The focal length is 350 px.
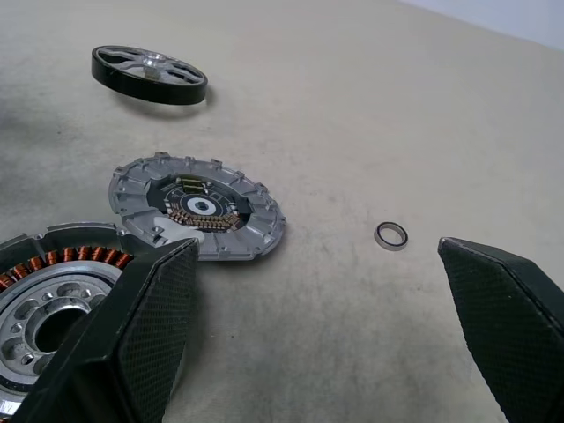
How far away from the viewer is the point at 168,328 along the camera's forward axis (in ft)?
0.26

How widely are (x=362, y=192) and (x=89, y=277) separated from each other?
0.538 ft

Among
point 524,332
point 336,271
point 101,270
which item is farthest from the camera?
point 336,271

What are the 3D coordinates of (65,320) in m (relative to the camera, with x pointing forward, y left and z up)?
(0.128, 0.079, -0.040)

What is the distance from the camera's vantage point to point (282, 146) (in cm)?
25.1

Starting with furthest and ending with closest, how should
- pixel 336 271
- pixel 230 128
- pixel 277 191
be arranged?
pixel 230 128
pixel 277 191
pixel 336 271

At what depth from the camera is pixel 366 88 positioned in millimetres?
331

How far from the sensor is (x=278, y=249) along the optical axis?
0.607ft

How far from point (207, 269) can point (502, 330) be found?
0.419 ft

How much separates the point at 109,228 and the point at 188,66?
181mm

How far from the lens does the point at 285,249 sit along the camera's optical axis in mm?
186

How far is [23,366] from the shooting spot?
0.11 meters

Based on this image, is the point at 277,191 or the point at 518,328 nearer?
the point at 518,328

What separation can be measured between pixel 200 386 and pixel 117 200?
3.39 inches

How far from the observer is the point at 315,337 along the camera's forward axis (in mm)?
155

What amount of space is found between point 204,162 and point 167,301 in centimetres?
14.3

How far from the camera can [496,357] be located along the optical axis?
0.244ft

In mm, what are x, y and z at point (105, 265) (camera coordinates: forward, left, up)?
(143, 71, -22)

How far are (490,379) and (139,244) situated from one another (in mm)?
130

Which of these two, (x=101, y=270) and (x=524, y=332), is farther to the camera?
(x=101, y=270)

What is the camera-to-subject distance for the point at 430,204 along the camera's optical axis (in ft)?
0.76

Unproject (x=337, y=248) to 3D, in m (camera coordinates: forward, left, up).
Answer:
(0.193, -0.033, -0.020)

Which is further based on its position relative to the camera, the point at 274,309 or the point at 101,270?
the point at 274,309
